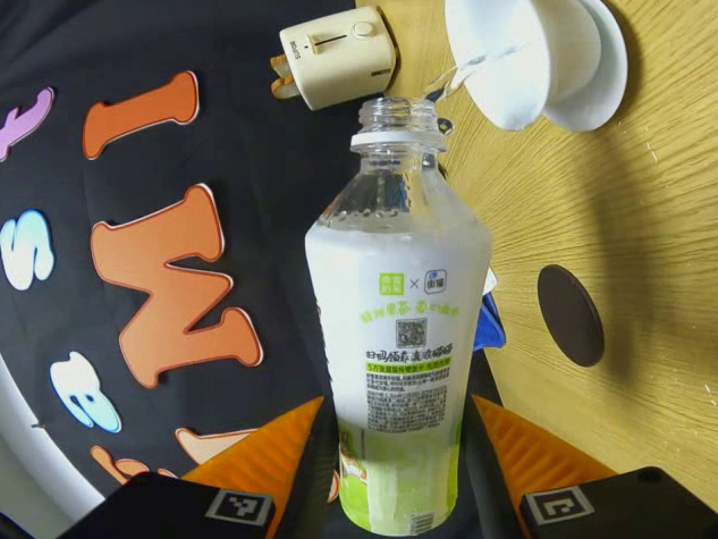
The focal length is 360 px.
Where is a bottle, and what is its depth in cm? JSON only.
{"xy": [397, 243], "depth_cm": 8.9}
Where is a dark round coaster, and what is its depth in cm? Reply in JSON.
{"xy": [568, 308], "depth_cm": 24.4}
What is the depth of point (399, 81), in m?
0.496
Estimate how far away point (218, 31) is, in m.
0.561
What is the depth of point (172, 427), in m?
0.562
